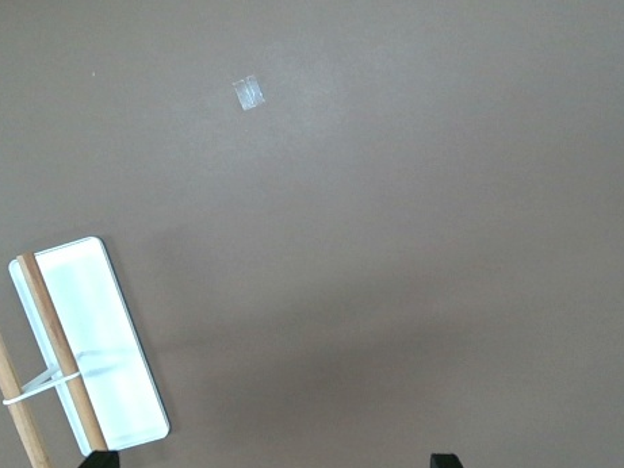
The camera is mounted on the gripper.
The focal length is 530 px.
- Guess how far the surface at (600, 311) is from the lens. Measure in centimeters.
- Approximately 56.9 cm.
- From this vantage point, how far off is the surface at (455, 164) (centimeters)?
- Approximately 55.5 cm.
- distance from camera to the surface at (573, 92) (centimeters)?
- Approximately 54.8 cm.
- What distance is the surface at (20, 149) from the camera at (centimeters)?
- Approximately 55.5 cm.
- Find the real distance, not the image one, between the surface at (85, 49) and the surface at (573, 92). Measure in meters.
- Approximately 0.503 m.
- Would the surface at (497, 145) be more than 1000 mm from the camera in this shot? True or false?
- False.
